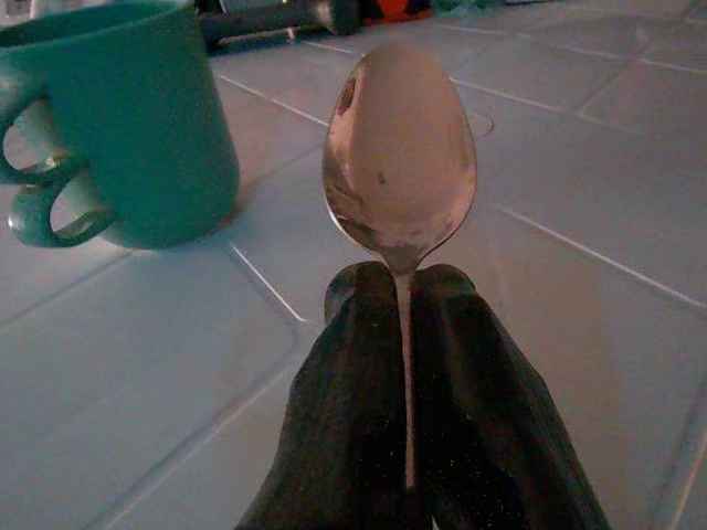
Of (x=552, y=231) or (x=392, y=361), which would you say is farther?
(x=552, y=231)

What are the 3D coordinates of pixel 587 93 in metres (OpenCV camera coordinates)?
(0.145, -0.102, 0.277)

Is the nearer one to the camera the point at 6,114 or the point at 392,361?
the point at 392,361

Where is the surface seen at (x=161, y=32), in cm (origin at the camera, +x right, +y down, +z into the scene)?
(-6.6, -7.7, 15.2)

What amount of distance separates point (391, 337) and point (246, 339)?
0.091 metres

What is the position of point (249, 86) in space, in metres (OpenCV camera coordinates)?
(-0.085, -0.138, 0.360)

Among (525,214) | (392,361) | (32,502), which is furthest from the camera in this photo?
(525,214)

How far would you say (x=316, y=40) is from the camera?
1.470 ft

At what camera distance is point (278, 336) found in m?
0.150

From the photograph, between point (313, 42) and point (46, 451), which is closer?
point (46, 451)

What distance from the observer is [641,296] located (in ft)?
0.481

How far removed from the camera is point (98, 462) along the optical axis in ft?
0.401

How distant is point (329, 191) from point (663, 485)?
10.5cm

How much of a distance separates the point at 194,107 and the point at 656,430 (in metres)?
0.182

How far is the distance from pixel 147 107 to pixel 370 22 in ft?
1.206

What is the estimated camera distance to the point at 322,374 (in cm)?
6.5

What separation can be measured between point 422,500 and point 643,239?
148 millimetres

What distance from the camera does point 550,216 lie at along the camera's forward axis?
183 mm

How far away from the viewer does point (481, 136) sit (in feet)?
0.813

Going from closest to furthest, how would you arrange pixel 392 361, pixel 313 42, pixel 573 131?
pixel 392 361
pixel 573 131
pixel 313 42

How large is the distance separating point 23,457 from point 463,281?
0.132 meters

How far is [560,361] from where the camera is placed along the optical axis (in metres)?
0.129

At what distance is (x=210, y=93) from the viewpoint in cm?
18.0
